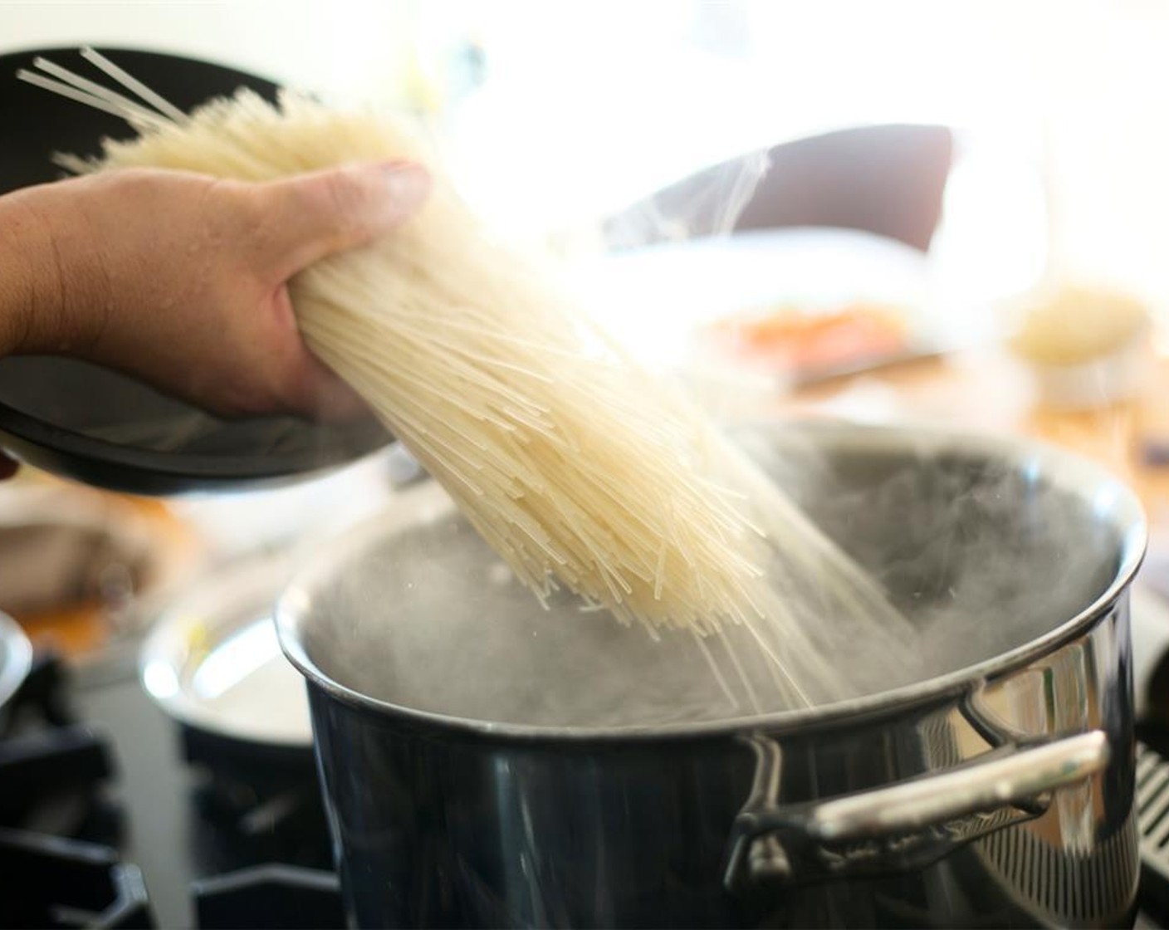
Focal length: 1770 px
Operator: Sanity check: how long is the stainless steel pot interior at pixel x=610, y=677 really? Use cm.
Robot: 29.4 cm
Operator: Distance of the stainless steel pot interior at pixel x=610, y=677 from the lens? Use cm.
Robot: 61.4 cm
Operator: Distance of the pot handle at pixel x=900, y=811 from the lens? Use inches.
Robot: 16.7 in
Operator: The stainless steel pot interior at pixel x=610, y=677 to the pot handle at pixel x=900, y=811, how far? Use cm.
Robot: 20.2 cm
